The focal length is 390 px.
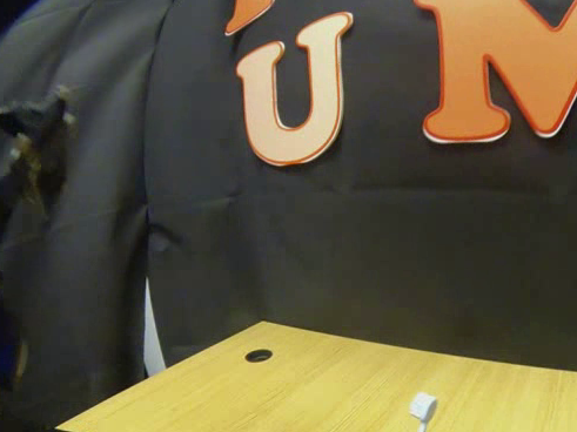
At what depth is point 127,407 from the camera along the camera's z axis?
533 mm

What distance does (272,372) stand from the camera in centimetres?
58.5

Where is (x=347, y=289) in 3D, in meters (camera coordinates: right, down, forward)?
(0.105, 0.149, 0.659)

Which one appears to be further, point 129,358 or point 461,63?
point 129,358

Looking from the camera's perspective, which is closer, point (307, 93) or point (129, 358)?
point (307, 93)

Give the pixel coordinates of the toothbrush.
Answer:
(424,413)

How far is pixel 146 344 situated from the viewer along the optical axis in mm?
1012

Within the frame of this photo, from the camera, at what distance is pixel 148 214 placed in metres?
0.99

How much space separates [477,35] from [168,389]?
0.77 meters

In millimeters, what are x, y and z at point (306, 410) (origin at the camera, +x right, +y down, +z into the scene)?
(7, 290, 450)

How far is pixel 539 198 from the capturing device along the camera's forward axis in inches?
15.95

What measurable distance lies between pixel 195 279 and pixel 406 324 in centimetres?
53.4

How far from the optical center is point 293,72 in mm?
665

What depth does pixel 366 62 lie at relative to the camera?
556 millimetres

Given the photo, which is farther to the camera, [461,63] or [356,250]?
[356,250]

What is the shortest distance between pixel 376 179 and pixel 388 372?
1.122ft

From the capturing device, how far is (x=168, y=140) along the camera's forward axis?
0.95 meters

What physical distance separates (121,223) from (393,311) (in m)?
0.74
